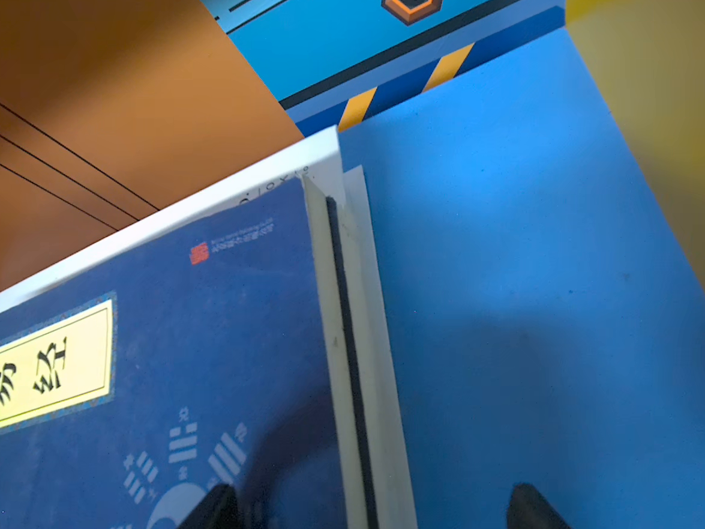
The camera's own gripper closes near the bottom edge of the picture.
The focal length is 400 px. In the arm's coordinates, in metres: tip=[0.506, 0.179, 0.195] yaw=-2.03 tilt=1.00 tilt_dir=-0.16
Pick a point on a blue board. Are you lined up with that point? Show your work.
Blue board: at (525, 362)
Where the gripper would land if lowered vertically: (367, 506)
Offset right in the image ≈ 0.038 m
Offset up in the image ≈ 0.037 m
Image right, in the arm's axes = (cos(yaw), sin(yaw)) = (cos(-2.03), sin(-2.03)) = (-0.443, -0.896)
Image up, in the arm's axes = (-sin(yaw), cos(yaw)) = (0.896, -0.443)
Move = offset right × image right + offset up × image up = 0.038 × (-0.443, -0.896) + 0.037 × (0.896, -0.443) = (0.016, -0.050) m
New position = tip + move = (0.506, 0.179) + (0.016, -0.050) = (0.522, 0.129) m
Distance to move = √(0.016² + (-0.050)²) = 0.052 m
Lined up (within 0.02 m)? 0.052 ≥ 0.02, so no
